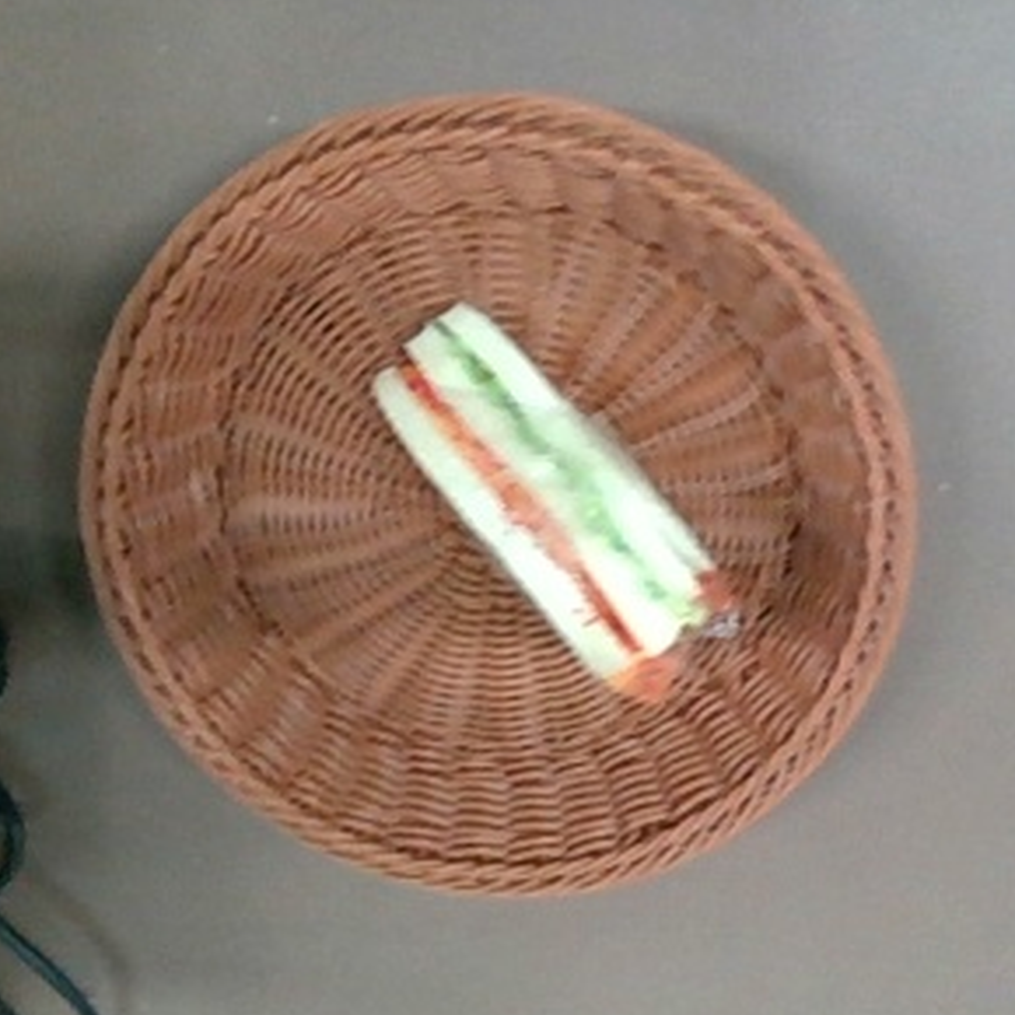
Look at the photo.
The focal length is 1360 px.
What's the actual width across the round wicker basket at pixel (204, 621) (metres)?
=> 0.292 metres.
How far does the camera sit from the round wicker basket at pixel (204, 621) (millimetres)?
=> 520 millimetres.
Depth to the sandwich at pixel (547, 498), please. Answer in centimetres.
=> 43.8 centimetres.
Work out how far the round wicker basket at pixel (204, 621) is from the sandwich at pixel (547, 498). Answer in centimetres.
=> 16.4 centimetres.
